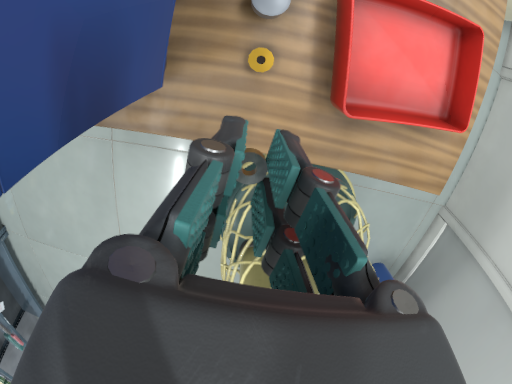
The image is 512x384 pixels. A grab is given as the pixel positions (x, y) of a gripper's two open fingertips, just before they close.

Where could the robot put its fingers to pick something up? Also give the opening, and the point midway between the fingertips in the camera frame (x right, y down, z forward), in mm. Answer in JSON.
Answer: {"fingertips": [[246, 78], [274, 41]], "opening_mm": 47, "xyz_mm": [4, -129, 225]}

